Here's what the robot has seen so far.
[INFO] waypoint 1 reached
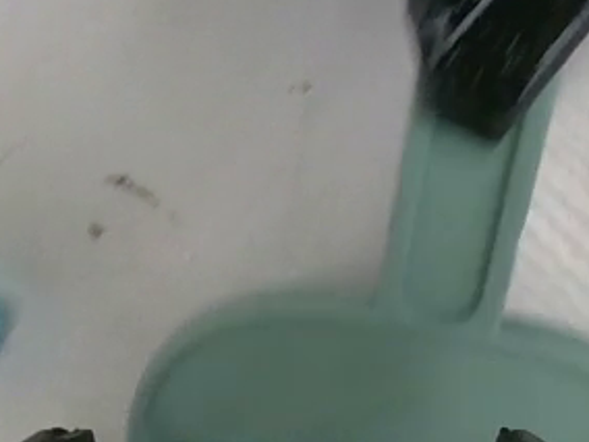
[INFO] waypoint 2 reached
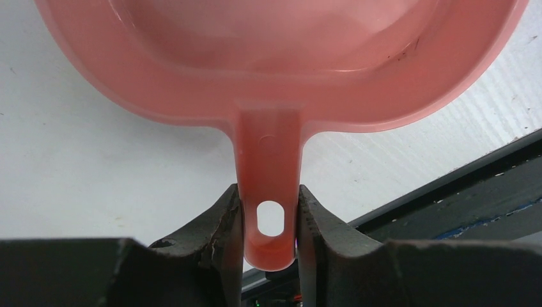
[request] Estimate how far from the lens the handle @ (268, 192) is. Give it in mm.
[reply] 123
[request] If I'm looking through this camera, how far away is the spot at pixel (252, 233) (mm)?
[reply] 131
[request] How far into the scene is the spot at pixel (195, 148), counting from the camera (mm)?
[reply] 162
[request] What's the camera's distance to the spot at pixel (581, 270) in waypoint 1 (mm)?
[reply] 236
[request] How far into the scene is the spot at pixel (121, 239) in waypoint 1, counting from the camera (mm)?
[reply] 261
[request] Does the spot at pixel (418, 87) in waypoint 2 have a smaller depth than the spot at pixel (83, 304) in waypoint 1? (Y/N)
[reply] Y
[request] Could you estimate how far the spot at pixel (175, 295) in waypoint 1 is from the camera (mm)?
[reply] 257
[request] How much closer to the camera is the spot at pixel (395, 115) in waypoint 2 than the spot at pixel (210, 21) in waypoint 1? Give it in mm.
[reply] 153
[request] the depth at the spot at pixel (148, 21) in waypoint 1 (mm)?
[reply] 266
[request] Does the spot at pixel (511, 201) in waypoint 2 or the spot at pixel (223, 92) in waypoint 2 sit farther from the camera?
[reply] spot at pixel (511, 201) in waypoint 2
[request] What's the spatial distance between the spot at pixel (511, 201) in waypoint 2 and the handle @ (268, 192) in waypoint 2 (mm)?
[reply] 227
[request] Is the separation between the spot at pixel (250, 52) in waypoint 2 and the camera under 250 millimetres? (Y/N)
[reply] Y
